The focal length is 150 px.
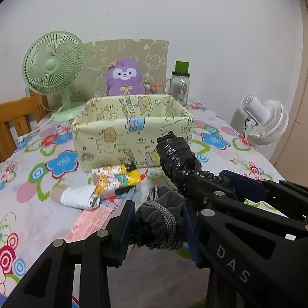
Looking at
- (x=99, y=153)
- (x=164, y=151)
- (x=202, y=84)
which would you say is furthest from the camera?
(x=202, y=84)

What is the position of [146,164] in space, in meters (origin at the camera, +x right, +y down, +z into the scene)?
(-0.014, 0.019, 0.271)

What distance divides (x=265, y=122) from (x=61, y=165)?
876 millimetres

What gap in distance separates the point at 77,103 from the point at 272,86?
117.7 centimetres

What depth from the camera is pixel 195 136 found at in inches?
15.34

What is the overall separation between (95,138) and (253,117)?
2.535ft

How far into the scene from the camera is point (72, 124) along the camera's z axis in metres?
0.201

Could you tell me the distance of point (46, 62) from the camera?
29.8 cm

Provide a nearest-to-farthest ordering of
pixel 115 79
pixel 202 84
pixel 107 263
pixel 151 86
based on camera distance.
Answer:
pixel 107 263 → pixel 115 79 → pixel 151 86 → pixel 202 84

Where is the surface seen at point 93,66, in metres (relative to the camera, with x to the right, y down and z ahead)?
(-0.260, -0.383, 0.539)

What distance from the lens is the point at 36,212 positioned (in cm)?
18.1

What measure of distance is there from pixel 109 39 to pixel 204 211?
27.29 inches

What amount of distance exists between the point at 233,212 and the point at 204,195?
3.4cm

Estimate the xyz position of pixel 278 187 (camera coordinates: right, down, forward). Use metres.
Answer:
(0.102, 0.026, 0.091)

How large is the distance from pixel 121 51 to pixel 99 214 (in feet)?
2.060

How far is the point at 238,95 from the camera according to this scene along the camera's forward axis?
0.749 meters

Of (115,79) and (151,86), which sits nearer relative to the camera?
(115,79)

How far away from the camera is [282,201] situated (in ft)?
0.284

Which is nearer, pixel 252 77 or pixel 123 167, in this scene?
pixel 123 167

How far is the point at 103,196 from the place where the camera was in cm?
20.6

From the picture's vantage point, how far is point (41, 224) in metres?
0.166

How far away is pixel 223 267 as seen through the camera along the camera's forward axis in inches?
1.66

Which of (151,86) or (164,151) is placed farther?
(151,86)
